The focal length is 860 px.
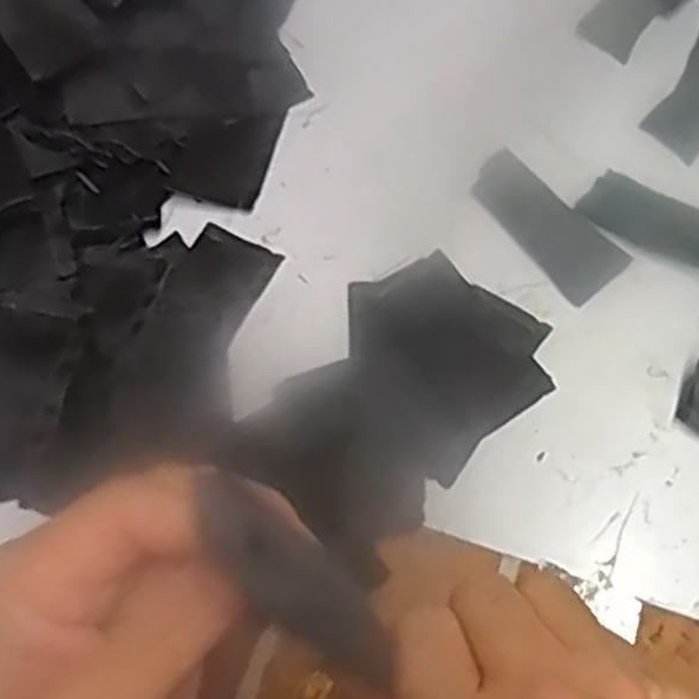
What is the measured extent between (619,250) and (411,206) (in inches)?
5.16

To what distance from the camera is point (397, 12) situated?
0.634m

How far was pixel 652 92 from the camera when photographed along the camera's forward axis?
559mm

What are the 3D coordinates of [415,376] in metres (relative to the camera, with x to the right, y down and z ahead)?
(0.038, 0.015, 0.487)

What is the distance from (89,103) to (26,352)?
0.157m

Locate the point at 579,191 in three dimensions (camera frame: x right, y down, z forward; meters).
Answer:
(0.143, -0.098, 0.527)

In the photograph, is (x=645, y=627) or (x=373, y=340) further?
(x=373, y=340)

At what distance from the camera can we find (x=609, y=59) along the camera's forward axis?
58.1 cm

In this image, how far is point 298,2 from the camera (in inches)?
25.13

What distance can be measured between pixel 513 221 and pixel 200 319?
7.75 inches

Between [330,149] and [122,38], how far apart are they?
0.468 feet

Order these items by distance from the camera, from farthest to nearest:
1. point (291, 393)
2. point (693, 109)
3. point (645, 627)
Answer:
1. point (693, 109)
2. point (291, 393)
3. point (645, 627)

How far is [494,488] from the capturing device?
45.2 centimetres

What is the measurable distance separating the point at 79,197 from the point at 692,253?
374 mm

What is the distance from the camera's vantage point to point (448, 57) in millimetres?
606

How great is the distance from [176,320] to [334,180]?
141mm

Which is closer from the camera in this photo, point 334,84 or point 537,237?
point 537,237

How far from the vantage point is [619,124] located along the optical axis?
0.550m

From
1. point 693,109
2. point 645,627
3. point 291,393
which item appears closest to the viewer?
point 645,627

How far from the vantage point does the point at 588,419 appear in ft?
1.525

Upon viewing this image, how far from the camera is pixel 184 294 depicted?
1.710 ft

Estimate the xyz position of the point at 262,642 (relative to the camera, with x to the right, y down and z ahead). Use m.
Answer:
(-0.041, 0.142, 0.422)

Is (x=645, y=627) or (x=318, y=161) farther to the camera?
(x=318, y=161)
